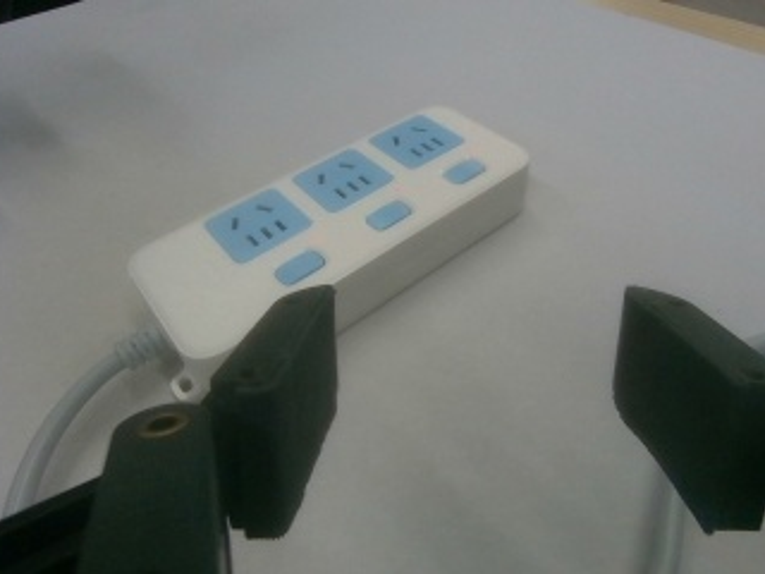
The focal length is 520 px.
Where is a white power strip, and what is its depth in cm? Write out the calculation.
Pixel: (359, 221)
Edges: (162, 326), (523, 149)
Size in the image = √((523 − 162)² + (326 − 149)²) = 402 px
Physical size ≈ 16.5 cm
Distance = focal length × physical size / size in the image = 520 × 16.5 / 402 = 21.3 cm
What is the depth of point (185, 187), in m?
0.277
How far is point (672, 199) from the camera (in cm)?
25.3
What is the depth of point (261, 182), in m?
0.278
